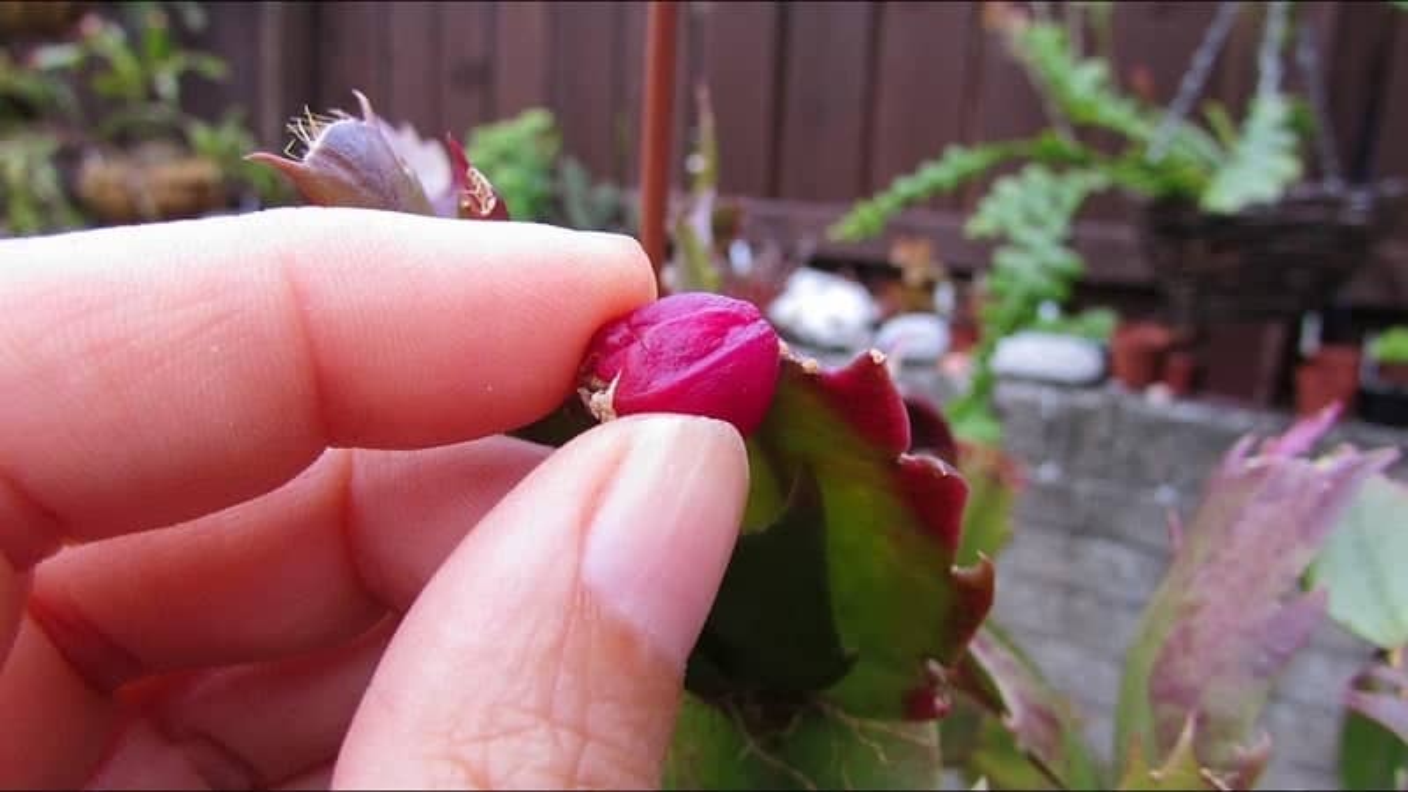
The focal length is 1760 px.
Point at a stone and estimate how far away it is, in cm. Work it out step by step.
Location: (1049, 358)
Edges: (993, 352), (1104, 363)
Apparent size = √((1104 − 993)² + (363 − 352)²) = 112 px
Physical size ≈ 11.0 cm
Depth = focal length × physical size ÷ apparent size = 1760 × 11.0 ÷ 112 = 172.9 cm
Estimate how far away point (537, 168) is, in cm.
200.4
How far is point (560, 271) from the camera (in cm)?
63.9
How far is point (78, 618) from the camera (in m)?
0.71
